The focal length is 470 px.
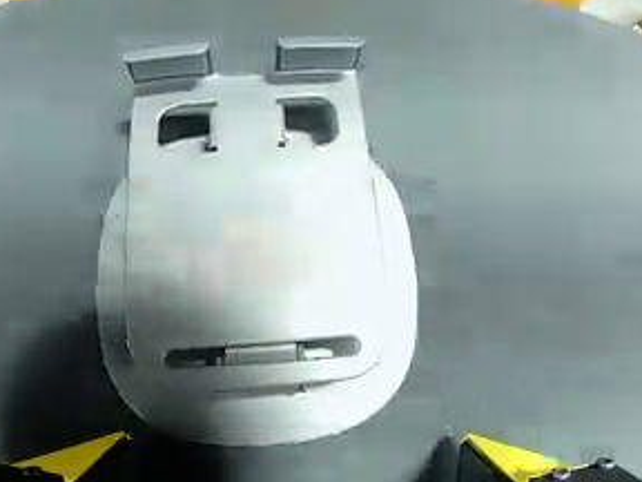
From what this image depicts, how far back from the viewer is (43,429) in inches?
3.99

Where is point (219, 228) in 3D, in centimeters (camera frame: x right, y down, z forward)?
(-2.3, -0.3, 10.3)

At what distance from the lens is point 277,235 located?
10.4 cm

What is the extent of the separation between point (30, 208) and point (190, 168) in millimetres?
54

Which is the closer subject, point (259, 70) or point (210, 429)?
point (210, 429)

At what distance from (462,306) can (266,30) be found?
10.3 centimetres

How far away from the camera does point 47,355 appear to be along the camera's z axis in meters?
0.11

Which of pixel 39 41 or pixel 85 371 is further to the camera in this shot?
pixel 39 41

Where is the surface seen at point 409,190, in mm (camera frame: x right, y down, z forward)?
(24, -14, 129)

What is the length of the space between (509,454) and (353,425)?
1.59 inches

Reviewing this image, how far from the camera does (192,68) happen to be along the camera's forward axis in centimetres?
10.8

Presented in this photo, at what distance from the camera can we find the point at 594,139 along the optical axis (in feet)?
0.47

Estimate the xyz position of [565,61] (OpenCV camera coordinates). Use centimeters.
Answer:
(9.2, -6.9, 15.1)

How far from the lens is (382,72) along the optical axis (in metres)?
0.14

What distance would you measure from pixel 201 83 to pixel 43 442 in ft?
0.34

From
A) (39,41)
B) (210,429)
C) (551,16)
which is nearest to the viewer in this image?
(210,429)

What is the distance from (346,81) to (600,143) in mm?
95

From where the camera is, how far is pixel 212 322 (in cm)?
9.7

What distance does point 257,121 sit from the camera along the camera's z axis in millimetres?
112

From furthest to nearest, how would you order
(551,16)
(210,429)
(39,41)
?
(551,16) > (39,41) > (210,429)

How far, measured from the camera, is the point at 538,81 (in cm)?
14.7

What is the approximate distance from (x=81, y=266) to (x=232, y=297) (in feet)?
0.16

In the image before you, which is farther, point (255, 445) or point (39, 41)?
point (39, 41)
